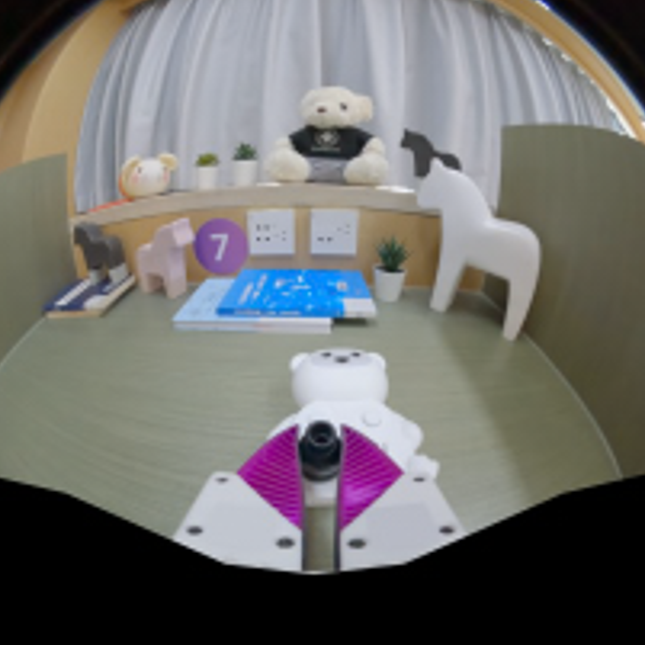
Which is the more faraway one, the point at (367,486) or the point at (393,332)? the point at (393,332)
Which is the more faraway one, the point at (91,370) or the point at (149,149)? the point at (149,149)
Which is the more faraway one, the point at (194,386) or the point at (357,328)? the point at (357,328)
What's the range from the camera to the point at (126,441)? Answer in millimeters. 209 millimetres
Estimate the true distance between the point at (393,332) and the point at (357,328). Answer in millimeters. 53 millimetres
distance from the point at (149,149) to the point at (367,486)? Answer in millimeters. 1070 millimetres
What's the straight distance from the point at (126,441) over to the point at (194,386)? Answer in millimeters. 106 millimetres
